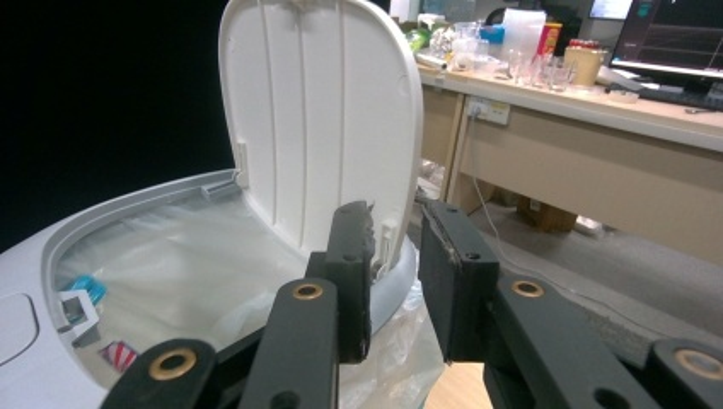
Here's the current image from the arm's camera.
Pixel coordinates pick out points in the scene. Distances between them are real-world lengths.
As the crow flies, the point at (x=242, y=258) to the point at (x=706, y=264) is 2.2 metres.
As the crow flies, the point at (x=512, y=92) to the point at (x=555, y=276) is 0.8 metres.
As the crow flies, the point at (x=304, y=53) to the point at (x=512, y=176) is 1.5 metres.
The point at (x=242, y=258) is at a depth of 0.3 metres.
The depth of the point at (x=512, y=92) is 1.4 metres.
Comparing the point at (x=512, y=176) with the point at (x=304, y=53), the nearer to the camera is the point at (x=304, y=53).
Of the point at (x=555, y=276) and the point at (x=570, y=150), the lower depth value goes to the point at (x=570, y=150).
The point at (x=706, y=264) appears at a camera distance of 1.7 metres.
